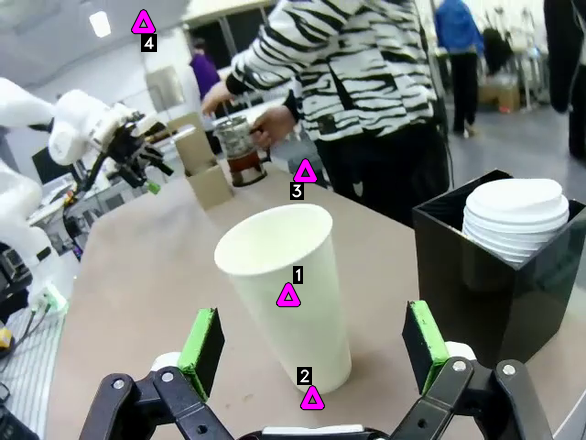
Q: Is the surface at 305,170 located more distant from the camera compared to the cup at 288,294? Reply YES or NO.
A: YES
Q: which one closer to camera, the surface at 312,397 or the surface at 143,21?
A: the surface at 312,397
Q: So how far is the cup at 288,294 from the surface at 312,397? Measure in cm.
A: 14.2 centimeters
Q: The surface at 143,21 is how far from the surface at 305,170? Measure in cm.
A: 437.1 centimeters
